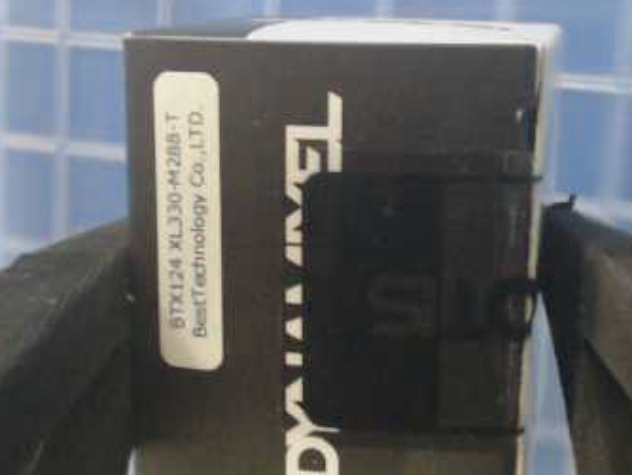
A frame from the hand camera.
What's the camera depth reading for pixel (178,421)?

5.7 inches.

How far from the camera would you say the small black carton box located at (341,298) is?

5.4 inches.

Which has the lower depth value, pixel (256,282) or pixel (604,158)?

Pixel (256,282).

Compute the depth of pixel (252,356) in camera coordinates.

5.5 inches.

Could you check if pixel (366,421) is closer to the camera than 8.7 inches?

Yes.

